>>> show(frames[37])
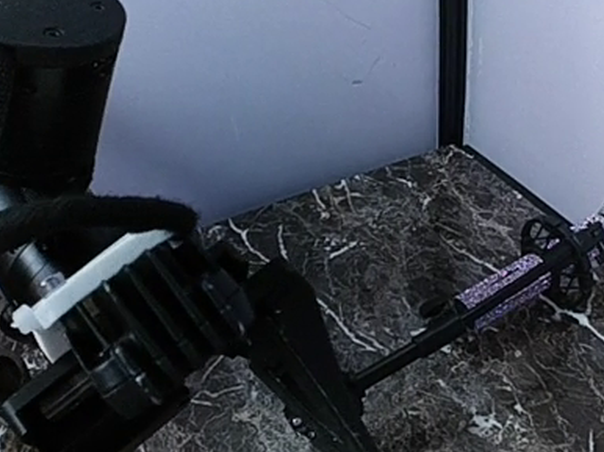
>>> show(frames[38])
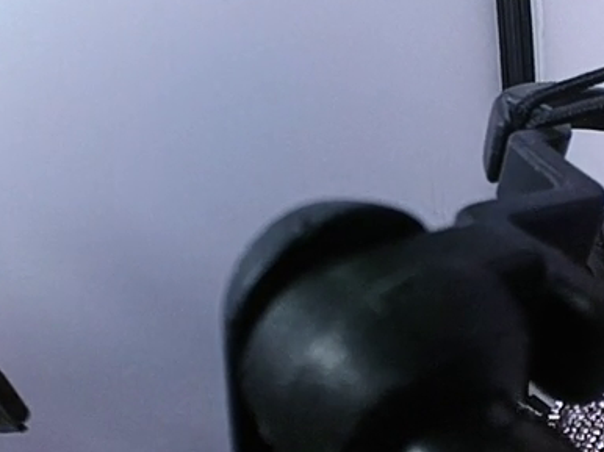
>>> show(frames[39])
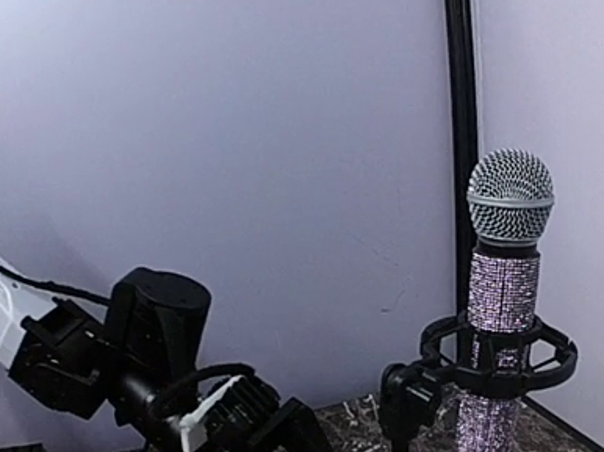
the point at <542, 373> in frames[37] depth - 442 mm
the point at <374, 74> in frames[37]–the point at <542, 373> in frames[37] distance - 460 mm
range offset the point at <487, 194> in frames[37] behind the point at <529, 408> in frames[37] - 248 mm
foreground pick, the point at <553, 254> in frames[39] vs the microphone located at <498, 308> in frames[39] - the microphone located at <498, 308> in frames[39]
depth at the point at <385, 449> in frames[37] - 410 mm
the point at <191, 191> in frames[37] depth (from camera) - 713 mm
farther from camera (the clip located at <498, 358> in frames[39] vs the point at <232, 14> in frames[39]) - the point at <232, 14> in frames[39]
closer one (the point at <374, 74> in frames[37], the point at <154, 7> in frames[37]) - the point at <154, 7> in frames[37]
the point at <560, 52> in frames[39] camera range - 597 mm
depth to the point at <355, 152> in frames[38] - 550 mm
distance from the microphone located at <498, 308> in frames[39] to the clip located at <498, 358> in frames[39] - 30 mm
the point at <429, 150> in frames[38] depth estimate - 576 mm
